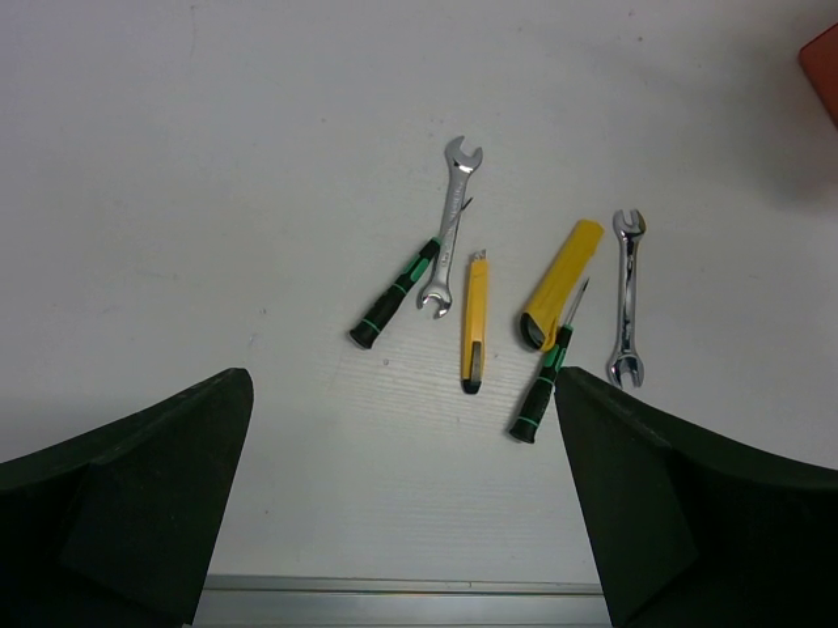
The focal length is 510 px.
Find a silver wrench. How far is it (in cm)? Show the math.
Position in the image: (623, 360)
Edge pixels: (625, 370), (627, 221)
Span in the image = √((627 − 625)² + (370 − 221)²) = 149 px
Actual span ≈ 12.8 cm
Distance = focal length × actual span / span in the image = 510 × 12.8 / 149 = 43.8 cm
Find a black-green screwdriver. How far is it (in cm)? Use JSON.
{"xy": [537, 402], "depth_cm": 37.3}
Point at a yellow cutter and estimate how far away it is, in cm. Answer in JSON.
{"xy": [540, 319], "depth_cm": 38.5}
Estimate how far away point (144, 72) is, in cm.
34.5
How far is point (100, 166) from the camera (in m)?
0.328
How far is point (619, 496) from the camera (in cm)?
10.3
